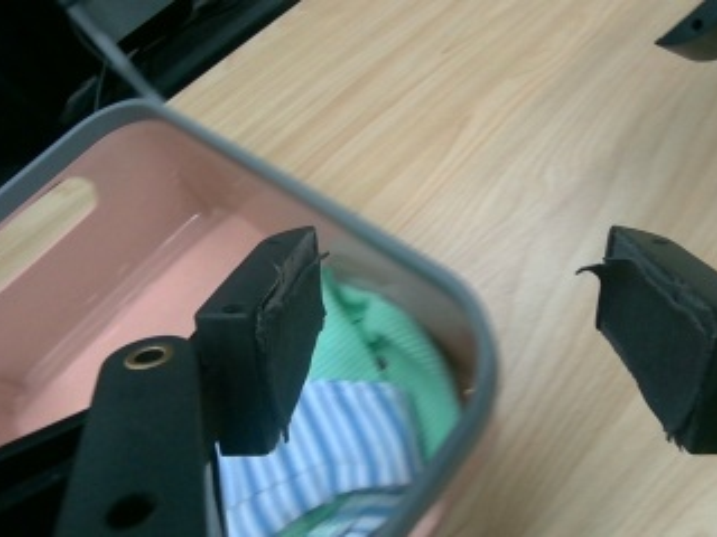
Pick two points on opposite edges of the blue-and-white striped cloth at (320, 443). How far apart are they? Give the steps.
True span ≈ 5.3 cm
Edges: (319, 381), (322, 504)
Span in the image = sqrt((322 - 319)^2 + (504 - 381)^2) = 123 px
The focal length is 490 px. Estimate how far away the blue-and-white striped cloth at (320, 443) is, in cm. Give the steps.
Distance = focal length * true span / span in the image = 490 * 5.3 / 123 = 21.1 cm
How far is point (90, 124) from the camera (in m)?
0.26
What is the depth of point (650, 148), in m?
0.27
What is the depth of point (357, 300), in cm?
23.4
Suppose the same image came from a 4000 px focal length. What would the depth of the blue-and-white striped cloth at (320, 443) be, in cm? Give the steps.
Distance = focal length * true span / span in the image = 4000 * 5.3 / 123 = 172.4 cm
